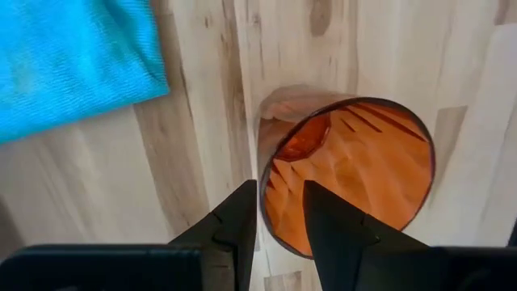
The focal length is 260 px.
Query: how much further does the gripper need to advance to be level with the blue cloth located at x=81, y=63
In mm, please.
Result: about 86 mm
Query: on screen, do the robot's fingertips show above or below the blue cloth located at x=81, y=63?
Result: below
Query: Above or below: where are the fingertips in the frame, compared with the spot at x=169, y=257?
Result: above
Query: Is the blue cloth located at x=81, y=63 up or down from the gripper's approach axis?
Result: up
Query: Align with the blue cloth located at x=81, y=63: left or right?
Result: left
